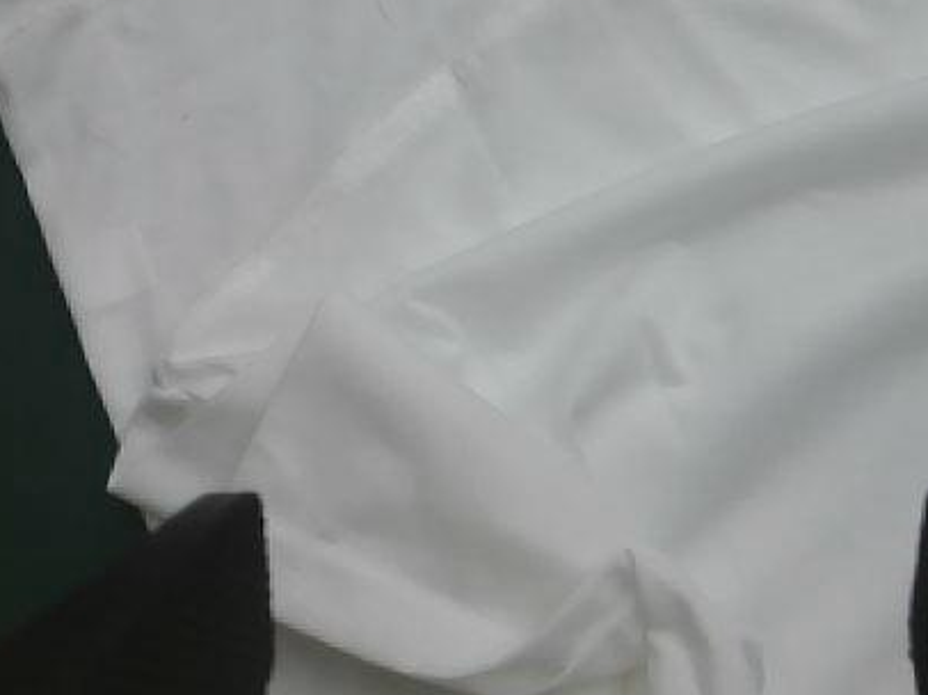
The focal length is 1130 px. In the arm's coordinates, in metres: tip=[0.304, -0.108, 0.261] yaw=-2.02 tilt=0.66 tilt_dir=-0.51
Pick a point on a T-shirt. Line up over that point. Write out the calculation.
T-shirt: at (894, 238)
Spot straight below the gripper: (567, 601)
Error right in the picture ≈ 0.098 m
Error up in the picture ≈ 0.100 m
Picture right, in the arm's axes = (cos(yaw), sin(yaw)) = (cos(-2.02), sin(-2.02)) = (-0.434, -0.901)
Picture up, in the arm's axes = (-sin(yaw), cos(yaw)) = (0.901, -0.434)
Move = error right × picture right + error up × picture up = 0.098 × (-0.434, -0.901) + 0.100 × (0.901, -0.434) = (0.048, -0.132) m
Goal = tip + move = (0.304, -0.108) + (0.048, -0.132) = (0.352, -0.240) m
Length of the move = √(0.048² + (-0.132)²) = 0.140 m
Lined up before the move (within 0.02 m)? 0.140 ≥ 0.02, so no
